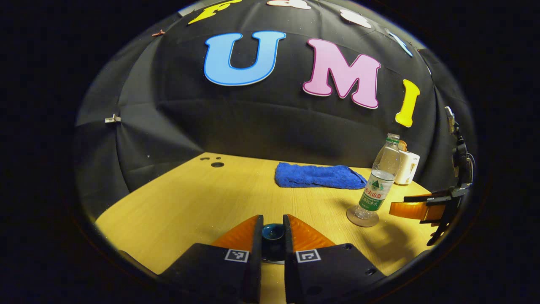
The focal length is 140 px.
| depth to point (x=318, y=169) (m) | 0.48 |
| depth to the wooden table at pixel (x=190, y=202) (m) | 0.27 |
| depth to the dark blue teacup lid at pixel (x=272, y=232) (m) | 0.12 |
